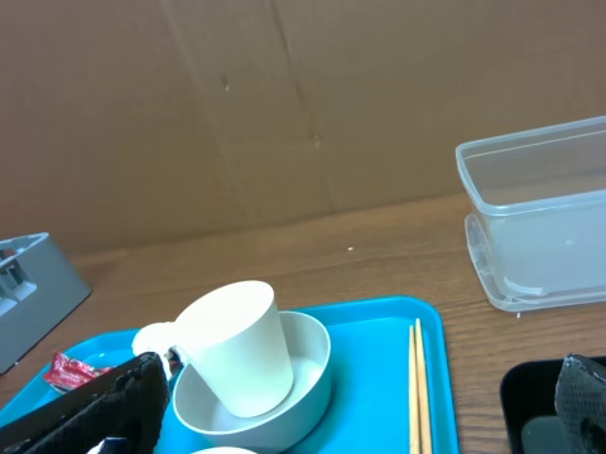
The round white cup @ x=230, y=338 left or right of gripper?
left

Work out the camera-relative left/right, up/down and forward/back move that takes the small white bowl @ x=269, y=433 to the spot where the round white cup @ x=230, y=338 is.
left 2.7 centimeters, up 6.1 centimeters and forward 0.5 centimeters

